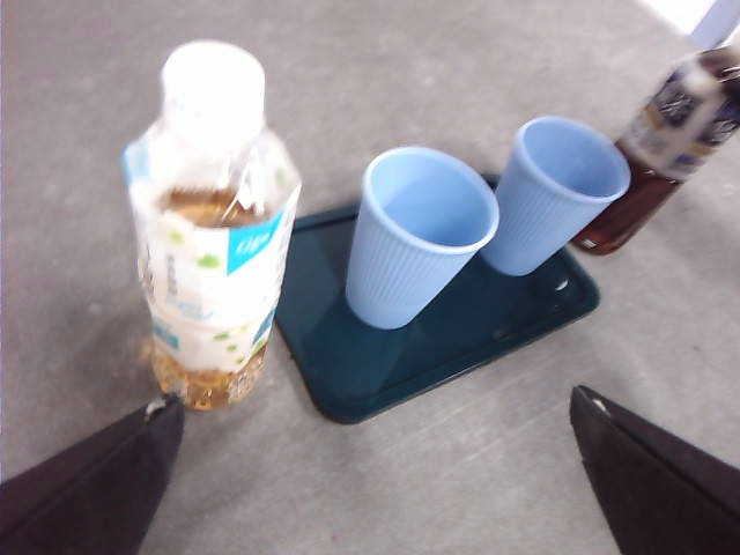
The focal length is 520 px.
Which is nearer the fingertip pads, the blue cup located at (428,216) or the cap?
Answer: The cap
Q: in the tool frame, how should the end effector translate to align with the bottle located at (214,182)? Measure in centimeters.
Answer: Left: 6 cm, up: 4 cm
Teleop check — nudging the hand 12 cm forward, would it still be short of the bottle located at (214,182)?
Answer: No
